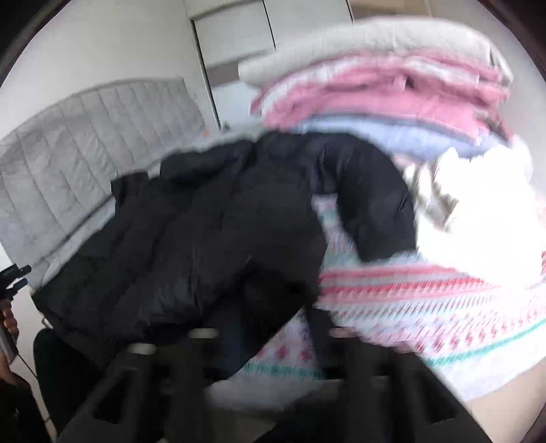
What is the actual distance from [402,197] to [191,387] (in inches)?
14.20

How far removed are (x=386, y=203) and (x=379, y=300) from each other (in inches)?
6.14

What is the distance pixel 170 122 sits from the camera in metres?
1.200

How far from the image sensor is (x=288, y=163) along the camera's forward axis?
48.1 cm

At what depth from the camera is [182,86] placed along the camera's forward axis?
132.6 cm

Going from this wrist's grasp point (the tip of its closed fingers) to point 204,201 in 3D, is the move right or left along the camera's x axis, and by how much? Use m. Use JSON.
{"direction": "left", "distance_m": 0.149}

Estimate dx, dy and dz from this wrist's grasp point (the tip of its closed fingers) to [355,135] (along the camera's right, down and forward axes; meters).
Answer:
(0.180, -0.253, 0.270)

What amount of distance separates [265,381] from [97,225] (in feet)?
2.322

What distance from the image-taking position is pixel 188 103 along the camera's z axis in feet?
4.607

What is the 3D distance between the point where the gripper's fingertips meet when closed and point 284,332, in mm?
144

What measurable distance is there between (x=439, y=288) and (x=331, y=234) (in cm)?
20.7

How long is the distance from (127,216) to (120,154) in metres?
0.698

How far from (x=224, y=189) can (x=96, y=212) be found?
1.928 ft

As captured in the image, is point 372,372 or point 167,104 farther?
point 167,104

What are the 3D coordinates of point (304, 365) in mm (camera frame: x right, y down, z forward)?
(36, 149, 204)

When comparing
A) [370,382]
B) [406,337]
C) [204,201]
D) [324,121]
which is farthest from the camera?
[324,121]

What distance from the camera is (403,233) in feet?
0.935

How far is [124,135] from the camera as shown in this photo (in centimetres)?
83.4

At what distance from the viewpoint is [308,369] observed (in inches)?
7.79

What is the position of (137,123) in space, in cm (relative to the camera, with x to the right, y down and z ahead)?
(-79.7, -65.1, 91.5)

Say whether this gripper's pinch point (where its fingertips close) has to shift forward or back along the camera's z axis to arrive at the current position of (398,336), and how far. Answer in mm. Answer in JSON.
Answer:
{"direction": "forward", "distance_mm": 69}

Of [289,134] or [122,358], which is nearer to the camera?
[122,358]

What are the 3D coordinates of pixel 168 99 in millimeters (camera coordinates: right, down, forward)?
(-769, -993, 1171)

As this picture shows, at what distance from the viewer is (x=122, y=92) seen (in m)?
0.770

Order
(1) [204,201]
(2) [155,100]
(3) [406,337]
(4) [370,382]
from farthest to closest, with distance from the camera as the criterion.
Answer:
(2) [155,100]
(1) [204,201]
(3) [406,337]
(4) [370,382]

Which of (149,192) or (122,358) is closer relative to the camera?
(122,358)

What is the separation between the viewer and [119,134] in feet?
2.641
